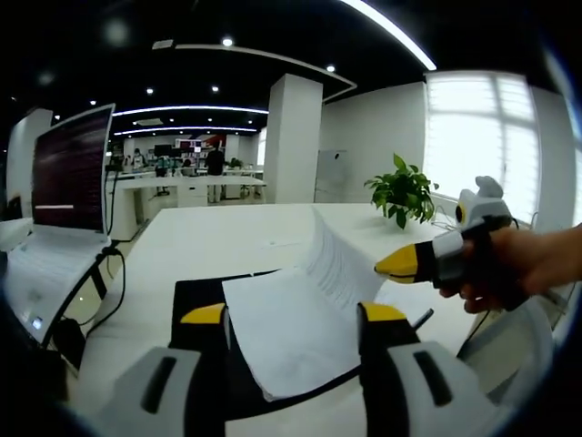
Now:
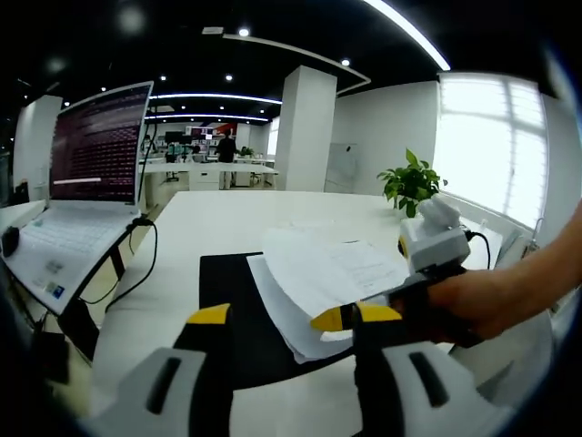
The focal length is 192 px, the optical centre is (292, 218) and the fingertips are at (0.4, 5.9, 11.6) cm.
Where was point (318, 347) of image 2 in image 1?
[292, 383]
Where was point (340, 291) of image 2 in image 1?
[318, 319]
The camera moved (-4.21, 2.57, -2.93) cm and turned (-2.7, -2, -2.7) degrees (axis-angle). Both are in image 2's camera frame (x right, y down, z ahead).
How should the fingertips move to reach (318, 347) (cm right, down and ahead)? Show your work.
Match in image 1: (292, 383)
Lens distortion: too large to triangulate
Depth by eye ≈ 22.1 cm
Right of the camera ≈ 3.5 cm
Down from the camera ≈ 18.0 cm
Offset = (right, down, depth) − fingertips = (3.5, 18.0, 22.1) − (0.4, 5.9, 11.6) = (3.1, 12.1, 10.5) cm
Between the fingers? no
